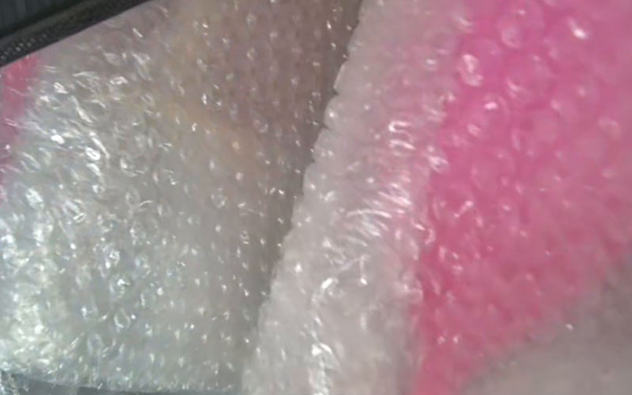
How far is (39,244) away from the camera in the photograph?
0.566 feet

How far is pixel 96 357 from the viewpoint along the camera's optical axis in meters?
0.179

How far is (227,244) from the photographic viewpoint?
185 millimetres

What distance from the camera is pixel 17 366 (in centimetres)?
17.8

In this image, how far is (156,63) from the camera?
0.541 ft

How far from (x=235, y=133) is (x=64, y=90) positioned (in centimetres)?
5.1

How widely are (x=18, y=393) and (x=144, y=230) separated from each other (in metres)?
0.102

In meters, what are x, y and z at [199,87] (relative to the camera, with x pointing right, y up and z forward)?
(-0.036, 0.032, 0.171)

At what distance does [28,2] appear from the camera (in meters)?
0.071

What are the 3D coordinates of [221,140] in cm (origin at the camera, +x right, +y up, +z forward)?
(-3.0, 1.7, 17.8)

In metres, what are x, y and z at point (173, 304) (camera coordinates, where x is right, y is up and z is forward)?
(-0.047, -0.034, 0.183)

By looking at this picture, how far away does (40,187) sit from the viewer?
0.556 feet

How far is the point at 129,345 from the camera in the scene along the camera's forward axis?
181 millimetres

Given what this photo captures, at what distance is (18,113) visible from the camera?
0.539ft
